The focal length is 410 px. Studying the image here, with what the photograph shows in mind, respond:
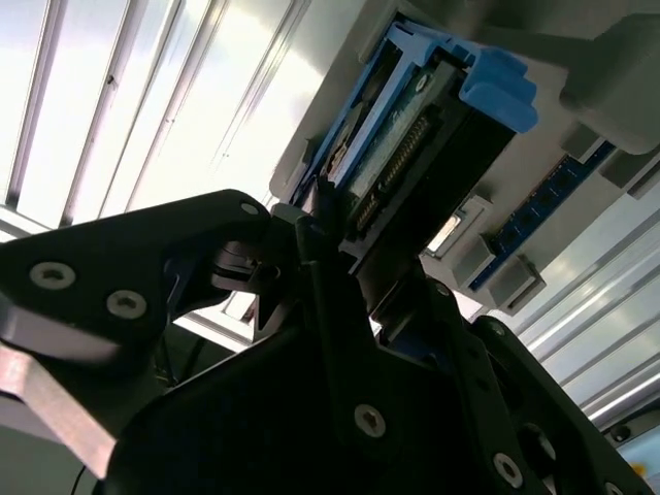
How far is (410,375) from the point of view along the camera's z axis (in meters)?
0.086

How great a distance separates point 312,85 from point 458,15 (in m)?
0.091

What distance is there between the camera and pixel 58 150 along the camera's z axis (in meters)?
0.285

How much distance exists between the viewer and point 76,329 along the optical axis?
0.061m

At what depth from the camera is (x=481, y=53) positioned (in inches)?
3.73

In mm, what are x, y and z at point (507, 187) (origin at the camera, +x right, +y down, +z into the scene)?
(121, -39, 275)

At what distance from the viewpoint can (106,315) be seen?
6.5cm

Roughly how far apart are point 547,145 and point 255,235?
228mm

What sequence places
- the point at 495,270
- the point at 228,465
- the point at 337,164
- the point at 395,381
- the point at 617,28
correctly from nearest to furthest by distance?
the point at 228,465, the point at 395,381, the point at 617,28, the point at 337,164, the point at 495,270

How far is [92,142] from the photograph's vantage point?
282 millimetres

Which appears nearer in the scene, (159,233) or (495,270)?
(159,233)

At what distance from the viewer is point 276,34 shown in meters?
0.240

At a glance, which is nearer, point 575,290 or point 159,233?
point 159,233

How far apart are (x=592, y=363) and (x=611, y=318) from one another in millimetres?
54

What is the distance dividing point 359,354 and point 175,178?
0.254m

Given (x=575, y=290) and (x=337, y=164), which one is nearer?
(x=337, y=164)

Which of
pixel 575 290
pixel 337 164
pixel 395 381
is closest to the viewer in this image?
pixel 395 381

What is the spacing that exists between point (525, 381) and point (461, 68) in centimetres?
8.0

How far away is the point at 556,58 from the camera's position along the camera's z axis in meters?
0.140

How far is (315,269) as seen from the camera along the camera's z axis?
9.4 centimetres

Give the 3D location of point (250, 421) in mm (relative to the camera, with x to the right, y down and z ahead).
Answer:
(-12, 27, 64)

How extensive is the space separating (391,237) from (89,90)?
248mm

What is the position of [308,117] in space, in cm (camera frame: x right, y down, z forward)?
(-1.2, -8.1, 25.9)
